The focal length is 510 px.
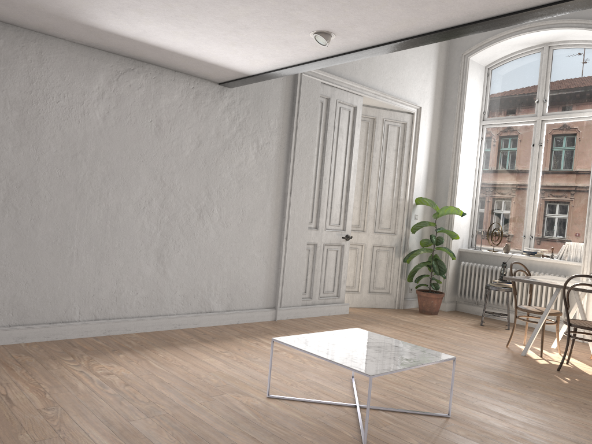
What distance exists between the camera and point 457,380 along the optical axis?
4.15 meters

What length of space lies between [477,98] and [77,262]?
241 inches

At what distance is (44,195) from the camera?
13.6 ft

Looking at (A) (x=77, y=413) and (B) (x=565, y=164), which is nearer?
(A) (x=77, y=413)

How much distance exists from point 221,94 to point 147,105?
0.81 meters

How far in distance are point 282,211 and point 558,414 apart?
335cm

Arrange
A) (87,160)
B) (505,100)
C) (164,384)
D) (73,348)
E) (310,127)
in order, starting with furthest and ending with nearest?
(505,100) > (310,127) > (87,160) > (73,348) > (164,384)

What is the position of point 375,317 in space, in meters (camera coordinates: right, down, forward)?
(1.02, 1.17, 6.57)

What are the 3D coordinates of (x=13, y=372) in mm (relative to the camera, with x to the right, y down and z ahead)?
(-1890, 973, 3425)

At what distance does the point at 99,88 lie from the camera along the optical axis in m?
4.37

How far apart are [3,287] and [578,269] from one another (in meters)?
6.38

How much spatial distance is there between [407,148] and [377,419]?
4.88 metres

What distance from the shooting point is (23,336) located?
4.10 meters

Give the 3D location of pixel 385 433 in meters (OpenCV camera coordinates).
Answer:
(0.52, 1.20, 2.97)

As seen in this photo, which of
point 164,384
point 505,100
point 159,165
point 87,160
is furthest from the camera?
point 505,100

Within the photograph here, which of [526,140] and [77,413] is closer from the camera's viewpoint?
[77,413]

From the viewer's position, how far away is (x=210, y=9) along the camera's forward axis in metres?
3.25

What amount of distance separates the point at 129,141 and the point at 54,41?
3.19 feet

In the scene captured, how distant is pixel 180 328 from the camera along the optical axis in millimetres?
5035

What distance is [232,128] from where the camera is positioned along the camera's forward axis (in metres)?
5.29

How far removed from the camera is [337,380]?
12.7ft

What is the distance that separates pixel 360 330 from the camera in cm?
385
